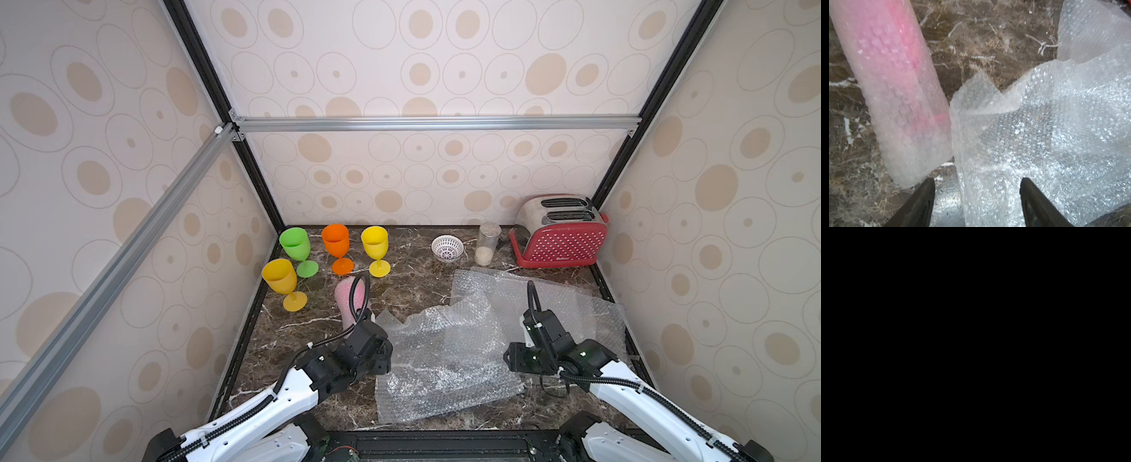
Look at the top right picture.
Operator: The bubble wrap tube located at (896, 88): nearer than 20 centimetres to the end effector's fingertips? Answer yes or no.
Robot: yes
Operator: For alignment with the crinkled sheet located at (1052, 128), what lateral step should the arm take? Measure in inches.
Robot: Looks like 5.9 inches to the right.
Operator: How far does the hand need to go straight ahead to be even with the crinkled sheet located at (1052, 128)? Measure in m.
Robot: Close to 0.150 metres.
